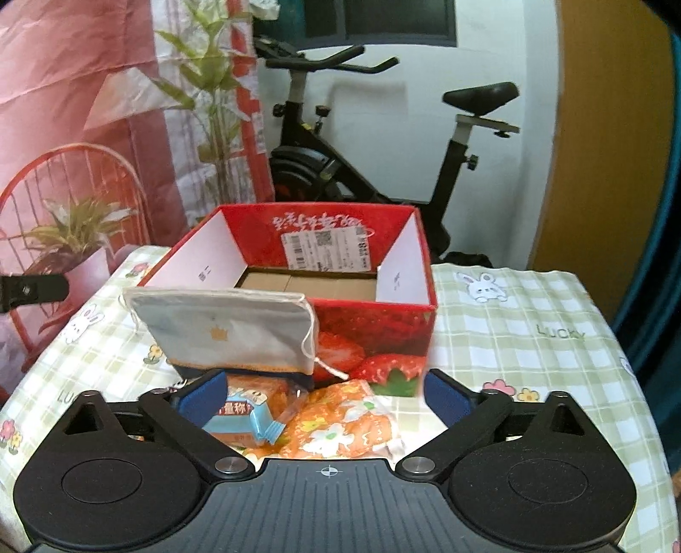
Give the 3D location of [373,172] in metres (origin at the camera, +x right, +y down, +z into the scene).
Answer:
(0.209, -0.540, 1.291)

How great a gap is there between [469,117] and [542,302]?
0.653 m

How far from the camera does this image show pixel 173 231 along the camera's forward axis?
30.51 inches

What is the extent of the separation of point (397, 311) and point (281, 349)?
102mm

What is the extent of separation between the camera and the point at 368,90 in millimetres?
1093

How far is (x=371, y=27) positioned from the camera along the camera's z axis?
100.9 centimetres

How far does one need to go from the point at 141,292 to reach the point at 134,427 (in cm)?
19.2

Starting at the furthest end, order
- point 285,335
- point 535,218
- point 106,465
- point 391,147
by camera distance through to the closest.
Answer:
point 391,147, point 535,218, point 285,335, point 106,465

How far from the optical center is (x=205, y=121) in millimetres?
749

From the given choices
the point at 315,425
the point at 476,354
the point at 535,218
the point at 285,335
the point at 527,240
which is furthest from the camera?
the point at 527,240

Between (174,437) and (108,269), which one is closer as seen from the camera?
(174,437)

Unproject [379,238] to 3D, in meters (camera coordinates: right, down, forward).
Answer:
(0.081, -0.088, 0.463)

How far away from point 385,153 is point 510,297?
976 millimetres

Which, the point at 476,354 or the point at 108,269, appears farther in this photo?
the point at 108,269

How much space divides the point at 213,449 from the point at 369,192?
1.114 metres

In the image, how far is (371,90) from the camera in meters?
1.090

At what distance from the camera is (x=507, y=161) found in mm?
1024

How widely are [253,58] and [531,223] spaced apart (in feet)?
3.361

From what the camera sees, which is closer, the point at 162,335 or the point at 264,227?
the point at 162,335

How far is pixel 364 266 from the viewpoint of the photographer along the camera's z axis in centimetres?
49.3

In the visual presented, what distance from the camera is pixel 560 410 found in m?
0.069

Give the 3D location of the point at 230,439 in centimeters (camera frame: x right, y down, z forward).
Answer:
(-6.9, 10.3, 20.7)

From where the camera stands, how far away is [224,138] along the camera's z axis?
0.837 metres
